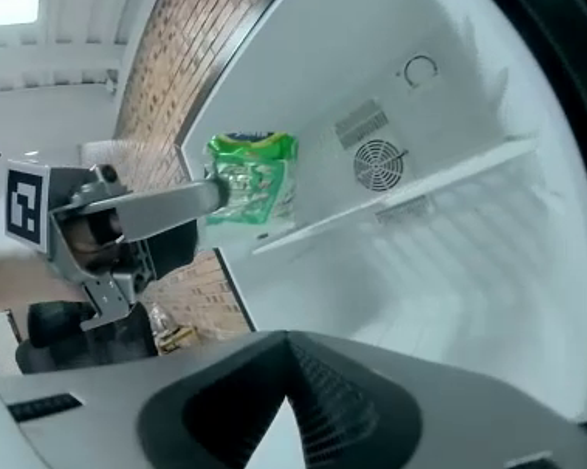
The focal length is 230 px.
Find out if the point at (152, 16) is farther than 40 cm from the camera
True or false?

true

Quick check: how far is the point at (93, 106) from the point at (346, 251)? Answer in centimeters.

231.1 cm

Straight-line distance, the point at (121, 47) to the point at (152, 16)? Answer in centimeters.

54.8 cm

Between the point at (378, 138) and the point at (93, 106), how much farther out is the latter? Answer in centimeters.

109.7 cm

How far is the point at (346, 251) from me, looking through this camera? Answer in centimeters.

43.6 cm

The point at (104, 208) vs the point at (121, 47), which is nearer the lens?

the point at (104, 208)

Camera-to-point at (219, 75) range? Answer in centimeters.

20.8 cm

